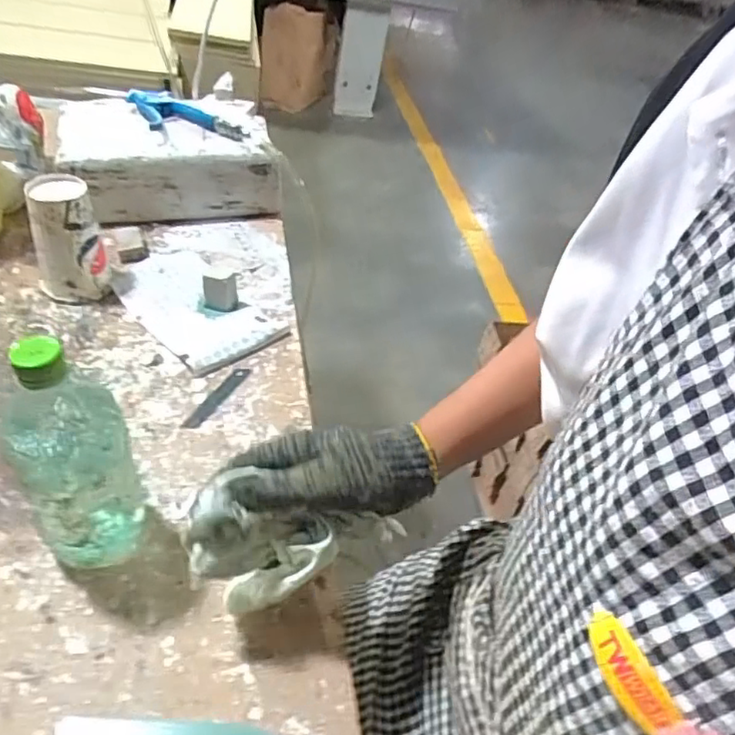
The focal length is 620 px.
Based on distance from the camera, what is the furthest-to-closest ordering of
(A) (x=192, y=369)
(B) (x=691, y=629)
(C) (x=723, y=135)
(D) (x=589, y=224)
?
(A) (x=192, y=369) → (D) (x=589, y=224) → (C) (x=723, y=135) → (B) (x=691, y=629)

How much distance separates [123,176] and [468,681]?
759 millimetres

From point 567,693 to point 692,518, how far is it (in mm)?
100

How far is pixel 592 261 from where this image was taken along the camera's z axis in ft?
1.09

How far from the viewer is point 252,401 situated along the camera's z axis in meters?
0.65

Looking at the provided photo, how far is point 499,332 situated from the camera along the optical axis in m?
1.42

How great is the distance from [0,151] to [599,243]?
2.766 ft

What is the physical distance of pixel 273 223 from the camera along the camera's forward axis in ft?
3.03

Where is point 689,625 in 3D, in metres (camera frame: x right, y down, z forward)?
(0.103, 0.083, 0.198)

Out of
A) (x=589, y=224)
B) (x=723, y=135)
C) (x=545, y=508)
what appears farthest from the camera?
(x=589, y=224)

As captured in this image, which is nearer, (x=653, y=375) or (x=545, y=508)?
(x=653, y=375)

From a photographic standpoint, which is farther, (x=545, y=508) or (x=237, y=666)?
(x=237, y=666)

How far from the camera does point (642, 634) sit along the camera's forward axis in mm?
209

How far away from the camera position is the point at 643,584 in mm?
212

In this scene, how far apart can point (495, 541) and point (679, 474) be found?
0.33 m

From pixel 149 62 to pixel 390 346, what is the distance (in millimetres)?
1188

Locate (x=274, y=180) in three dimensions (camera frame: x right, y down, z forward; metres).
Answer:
(-0.137, -0.275, 0.911)

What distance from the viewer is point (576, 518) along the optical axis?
253 mm

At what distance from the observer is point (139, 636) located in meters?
0.47

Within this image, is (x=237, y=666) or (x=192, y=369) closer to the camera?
(x=237, y=666)

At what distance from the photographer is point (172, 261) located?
830 mm

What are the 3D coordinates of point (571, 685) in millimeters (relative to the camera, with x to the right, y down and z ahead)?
(80, 125, 244)

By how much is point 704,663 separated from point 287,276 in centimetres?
69.4
